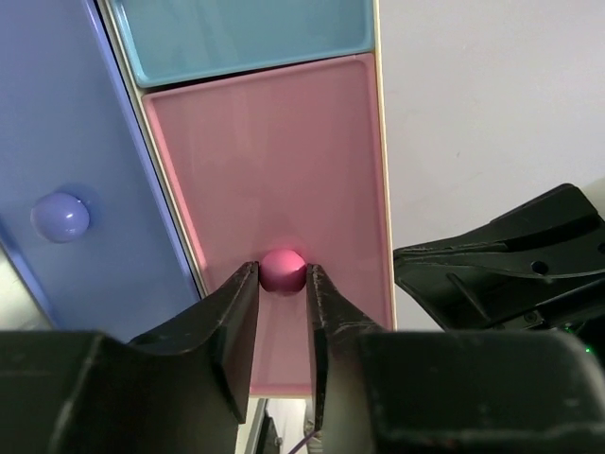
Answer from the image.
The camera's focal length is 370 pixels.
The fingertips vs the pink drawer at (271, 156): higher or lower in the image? Lower.
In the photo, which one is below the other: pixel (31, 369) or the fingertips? Pixel (31, 369).
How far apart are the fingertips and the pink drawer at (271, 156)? Approximately 4.8 centimetres.
